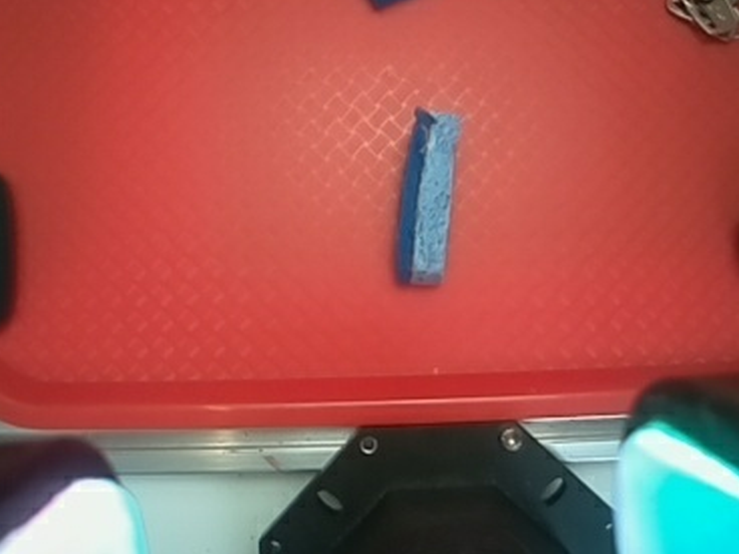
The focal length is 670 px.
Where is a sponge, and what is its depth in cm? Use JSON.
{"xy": [428, 197], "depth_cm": 26.3}
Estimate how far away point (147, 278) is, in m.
0.276
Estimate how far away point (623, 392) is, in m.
0.265
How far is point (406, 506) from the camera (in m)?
0.241
